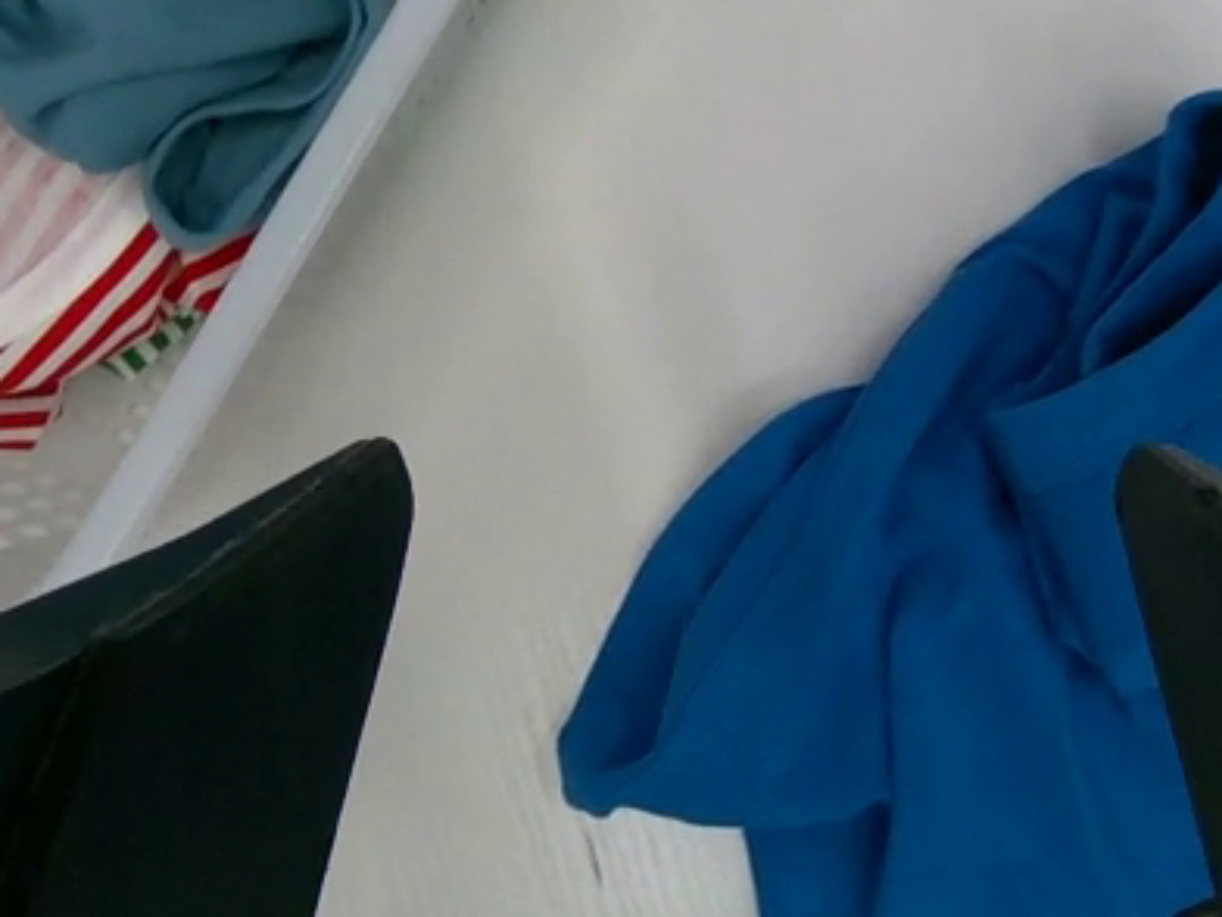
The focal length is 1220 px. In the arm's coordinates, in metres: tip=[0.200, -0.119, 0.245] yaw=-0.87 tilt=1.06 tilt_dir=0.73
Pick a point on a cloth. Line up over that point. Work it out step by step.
Cloth: pixel (14, 266)
Where the gripper would land: (809, 527)
Offset right in the image ≈ -0.208 m
Offset up in the image ≈ 0.063 m
Image right, in the arm's axes = (cos(yaw), sin(yaw)) = (cos(-0.87), sin(-0.87)) = (0.645, -0.764)
Image up, in the arm's axes = (-sin(yaw), cos(yaw)) = (0.764, 0.645)
Move = offset right × image right + offset up × image up = -0.208 × (0.645, -0.764) + 0.063 × (0.764, 0.645) = (-0.086, 0.200) m
Goal = tip + move = (0.200, -0.119) + (-0.086, 0.200) = (0.114, 0.081) m
Distance to move = √((-0.086)² + 0.200²) = 0.218 m
Lined up before the move (within 0.02 m)? 0.218 ≥ 0.02, so no
